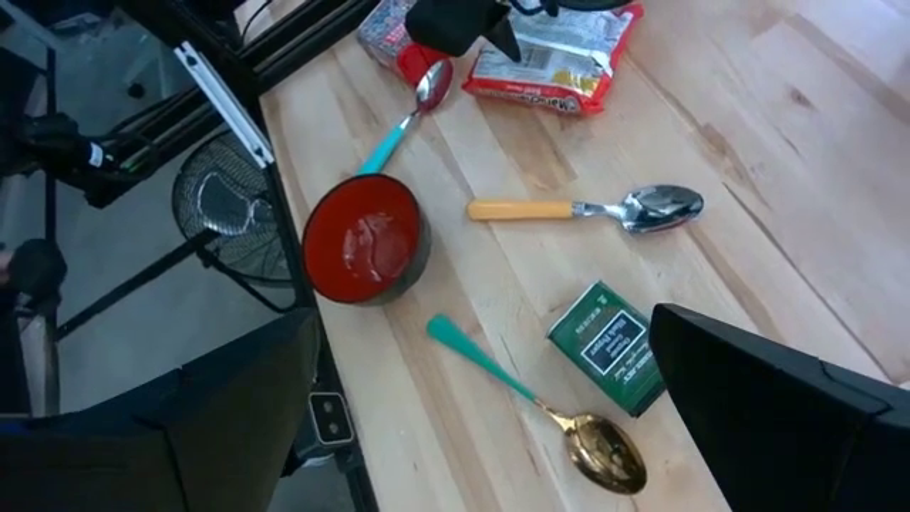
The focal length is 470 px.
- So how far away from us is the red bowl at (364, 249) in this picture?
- 41.4 centimeters
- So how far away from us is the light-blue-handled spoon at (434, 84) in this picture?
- 47.0 centimeters
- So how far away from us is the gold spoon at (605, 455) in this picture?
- 30.7 centimeters
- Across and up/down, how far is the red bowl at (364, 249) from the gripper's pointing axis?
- left by 8.9 centimeters / down by 8.7 centimeters
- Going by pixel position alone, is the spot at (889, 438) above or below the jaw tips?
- below
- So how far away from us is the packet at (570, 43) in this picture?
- 39.8 centimeters
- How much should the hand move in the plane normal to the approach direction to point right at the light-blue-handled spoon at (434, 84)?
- left by 2.9 centimeters / up by 5.0 centimeters
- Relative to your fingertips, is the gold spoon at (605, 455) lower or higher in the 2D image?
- lower
